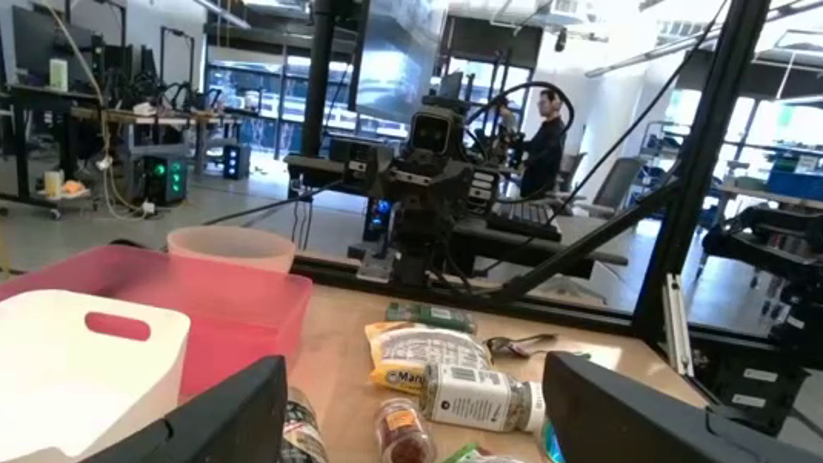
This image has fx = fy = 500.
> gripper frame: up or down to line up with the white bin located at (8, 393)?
down
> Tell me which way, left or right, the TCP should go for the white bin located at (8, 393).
left
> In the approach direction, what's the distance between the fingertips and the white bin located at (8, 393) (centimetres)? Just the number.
22.8
